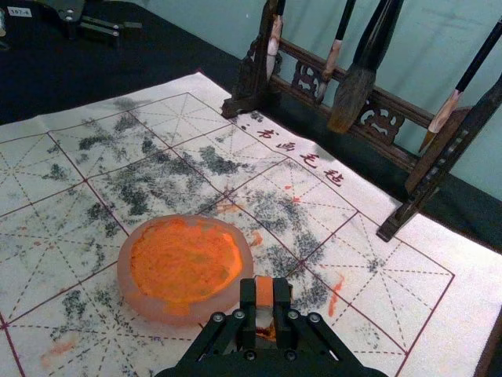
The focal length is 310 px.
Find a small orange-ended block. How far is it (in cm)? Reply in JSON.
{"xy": [265, 294], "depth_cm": 15.1}
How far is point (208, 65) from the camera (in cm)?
53.7
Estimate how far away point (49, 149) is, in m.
0.33
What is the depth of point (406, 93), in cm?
39.8
